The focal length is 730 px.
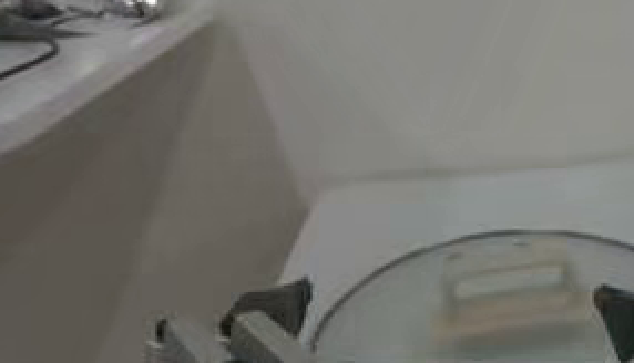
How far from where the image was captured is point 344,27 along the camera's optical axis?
694mm

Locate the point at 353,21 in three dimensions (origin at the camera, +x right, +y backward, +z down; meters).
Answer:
(0.036, -0.690, -0.153)

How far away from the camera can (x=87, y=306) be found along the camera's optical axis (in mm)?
908

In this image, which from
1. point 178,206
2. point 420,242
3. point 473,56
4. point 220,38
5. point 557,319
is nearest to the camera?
point 557,319

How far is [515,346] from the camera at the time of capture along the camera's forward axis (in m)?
0.475

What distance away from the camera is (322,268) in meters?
0.619

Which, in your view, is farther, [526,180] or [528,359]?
[526,180]

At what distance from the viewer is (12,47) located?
622mm

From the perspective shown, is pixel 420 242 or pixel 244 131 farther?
pixel 244 131

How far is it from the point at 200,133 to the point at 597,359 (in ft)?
1.548

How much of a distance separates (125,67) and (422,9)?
0.902 feet

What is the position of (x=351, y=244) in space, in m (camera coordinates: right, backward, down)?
(0.032, -0.642, 0.054)

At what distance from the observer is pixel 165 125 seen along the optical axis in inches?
30.84

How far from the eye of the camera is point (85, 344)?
933 millimetres

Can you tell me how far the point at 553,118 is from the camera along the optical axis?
2.243 feet

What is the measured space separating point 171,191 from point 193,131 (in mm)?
77

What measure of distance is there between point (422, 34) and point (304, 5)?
0.115 m

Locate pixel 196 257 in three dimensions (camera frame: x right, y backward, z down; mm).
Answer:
(-130, -847, 83)

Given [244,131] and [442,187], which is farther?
[244,131]

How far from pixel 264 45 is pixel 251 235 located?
0.706 ft

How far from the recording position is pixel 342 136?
0.743 metres

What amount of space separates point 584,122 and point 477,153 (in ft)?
0.358

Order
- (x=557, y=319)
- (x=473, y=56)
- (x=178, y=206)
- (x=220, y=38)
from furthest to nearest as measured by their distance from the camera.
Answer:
(x=178, y=206)
(x=220, y=38)
(x=473, y=56)
(x=557, y=319)
